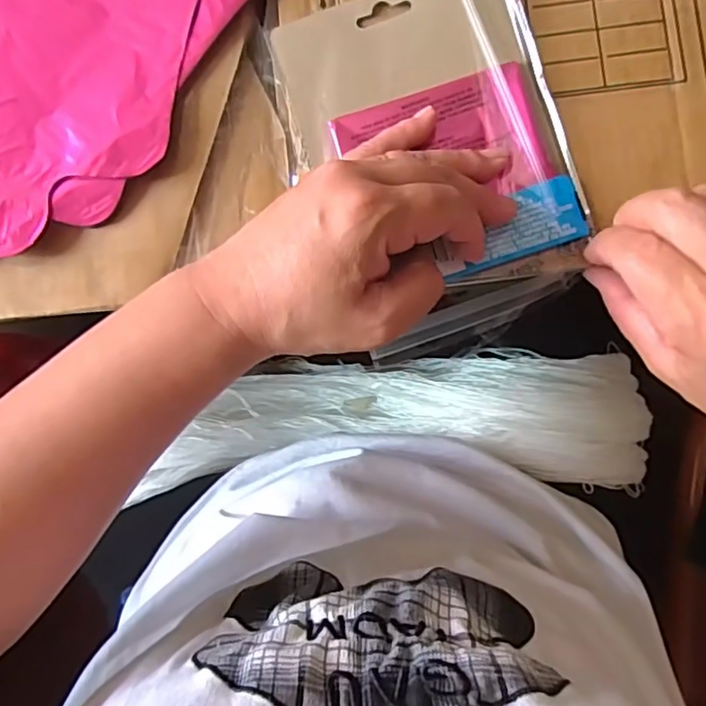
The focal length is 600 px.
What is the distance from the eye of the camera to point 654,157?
0.287 metres

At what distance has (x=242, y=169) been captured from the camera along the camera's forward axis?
0.971 feet

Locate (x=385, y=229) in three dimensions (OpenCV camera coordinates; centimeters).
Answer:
(1.1, -4.8, 22.4)

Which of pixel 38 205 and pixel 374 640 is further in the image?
pixel 38 205

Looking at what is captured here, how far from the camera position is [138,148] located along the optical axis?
28.4cm

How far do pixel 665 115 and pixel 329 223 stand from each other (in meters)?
0.183

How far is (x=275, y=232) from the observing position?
0.779ft

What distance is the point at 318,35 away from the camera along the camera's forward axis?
0.295 metres

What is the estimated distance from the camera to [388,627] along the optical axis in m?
0.233

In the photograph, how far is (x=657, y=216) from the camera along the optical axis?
0.771 ft

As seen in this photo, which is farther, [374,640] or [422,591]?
[422,591]

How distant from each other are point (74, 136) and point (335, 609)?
0.821ft

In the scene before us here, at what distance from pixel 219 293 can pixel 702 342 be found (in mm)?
183

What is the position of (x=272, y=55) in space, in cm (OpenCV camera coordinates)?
(-4.2, -15.4, 29.8)

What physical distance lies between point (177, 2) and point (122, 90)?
0.178 ft

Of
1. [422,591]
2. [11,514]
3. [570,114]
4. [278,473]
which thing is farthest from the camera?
[278,473]

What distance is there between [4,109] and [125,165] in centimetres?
7.1

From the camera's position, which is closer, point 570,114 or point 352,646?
point 352,646

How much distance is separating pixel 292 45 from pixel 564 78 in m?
0.137

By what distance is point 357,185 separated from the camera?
223 millimetres

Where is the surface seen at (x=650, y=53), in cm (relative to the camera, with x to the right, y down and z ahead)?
(14.4, -14.7, 28.8)

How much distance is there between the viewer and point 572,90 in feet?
0.945

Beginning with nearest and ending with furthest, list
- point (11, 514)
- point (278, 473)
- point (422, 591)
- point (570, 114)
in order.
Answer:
point (11, 514), point (422, 591), point (570, 114), point (278, 473)
